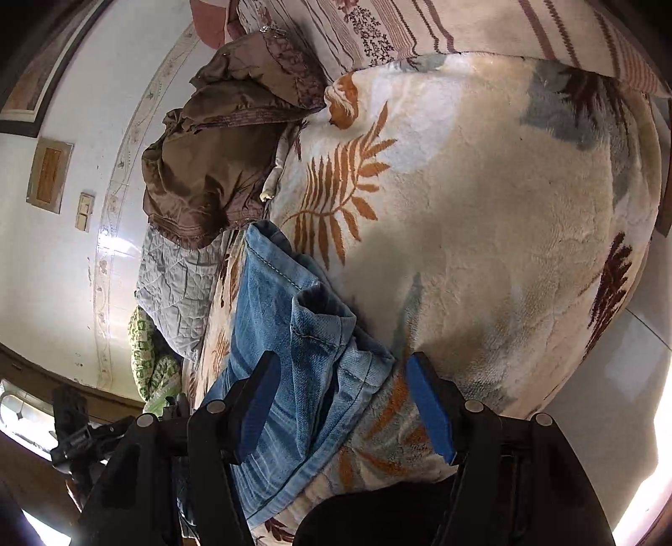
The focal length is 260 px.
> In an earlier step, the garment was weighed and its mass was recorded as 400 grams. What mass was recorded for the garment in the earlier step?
400 grams
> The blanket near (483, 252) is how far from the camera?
Maybe 0.101 m.
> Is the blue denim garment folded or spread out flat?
Folded
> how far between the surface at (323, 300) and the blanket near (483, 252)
About 0.094 m apart.
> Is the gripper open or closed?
Open
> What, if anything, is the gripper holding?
The gripper does not appear to be holding anything.
